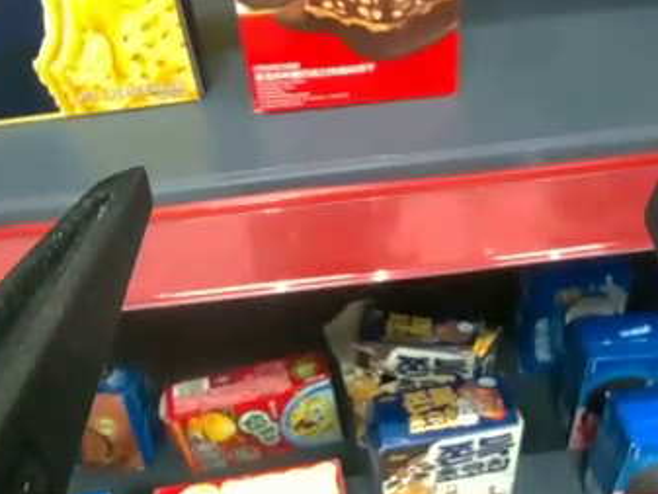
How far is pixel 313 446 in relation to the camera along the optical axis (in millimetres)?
612

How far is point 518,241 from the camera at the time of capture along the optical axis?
0.870 ft

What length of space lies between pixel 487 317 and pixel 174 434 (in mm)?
295

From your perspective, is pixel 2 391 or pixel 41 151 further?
pixel 41 151

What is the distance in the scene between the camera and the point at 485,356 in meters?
0.50

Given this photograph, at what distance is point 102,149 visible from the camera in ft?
0.96

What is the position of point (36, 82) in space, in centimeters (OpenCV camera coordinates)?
(-13.7, -7.7, 30.4)

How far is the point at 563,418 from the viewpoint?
58.1cm

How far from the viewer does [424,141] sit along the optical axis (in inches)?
10.74

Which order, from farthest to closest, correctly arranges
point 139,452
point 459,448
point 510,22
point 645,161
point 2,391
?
point 139,452 > point 459,448 > point 510,22 > point 645,161 > point 2,391

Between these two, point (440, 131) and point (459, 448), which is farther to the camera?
point (459, 448)

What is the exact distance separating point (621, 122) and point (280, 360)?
39.2 centimetres

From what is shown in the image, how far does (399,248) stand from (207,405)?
36.0 cm

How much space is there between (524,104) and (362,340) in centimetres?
28.0

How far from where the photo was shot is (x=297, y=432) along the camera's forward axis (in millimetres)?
600

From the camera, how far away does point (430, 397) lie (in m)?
0.47

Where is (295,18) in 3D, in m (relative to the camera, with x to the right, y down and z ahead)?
(-0.013, -0.097, 0.270)

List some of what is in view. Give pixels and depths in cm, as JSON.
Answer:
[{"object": "shelf", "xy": [563, 79], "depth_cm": 30.5}]
